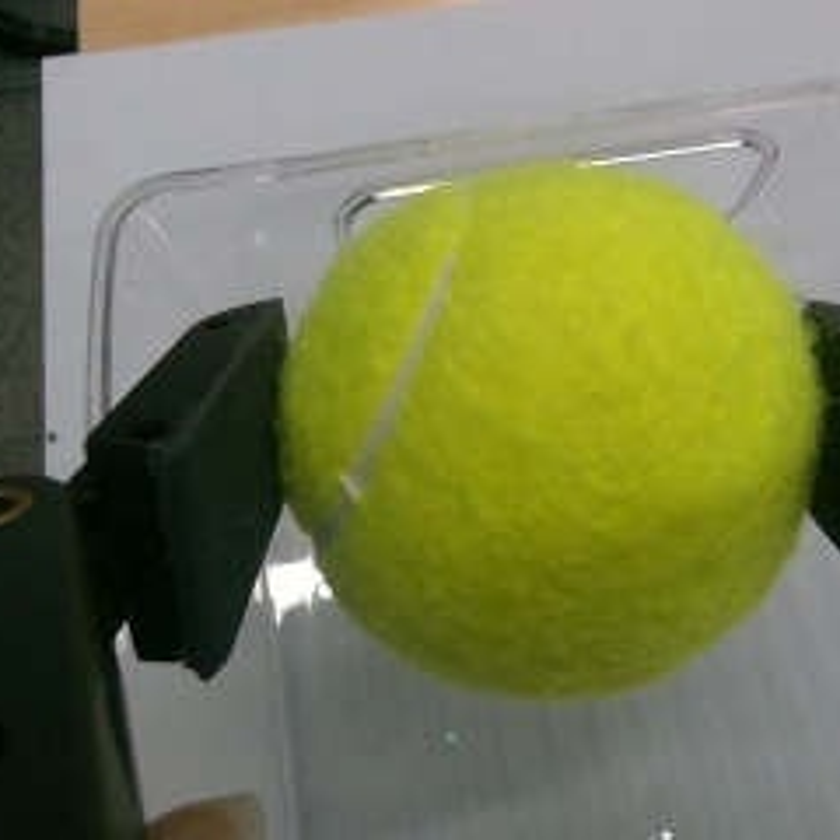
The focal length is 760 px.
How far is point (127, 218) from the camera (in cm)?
12.4
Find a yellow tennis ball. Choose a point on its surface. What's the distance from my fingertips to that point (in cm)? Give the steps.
Where the fingertips would meet: pixel (526, 387), depth ≈ 10.8 cm
Yellow tennis ball: pixel (547, 421), depth ≈ 7.8 cm
Ahead = object depth − fingertip depth = 7.8 − 10.8 = -3.0 cm
Right of the fingertips ≈ 0.1 cm
Down from the fingertips ≈ 0.5 cm
Total distance = √(ahead² + right² + down²) = √((-3.0)² + 0.1² + 0.5²) = 3.0 cm
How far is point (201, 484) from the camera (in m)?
0.079
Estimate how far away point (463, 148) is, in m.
0.134
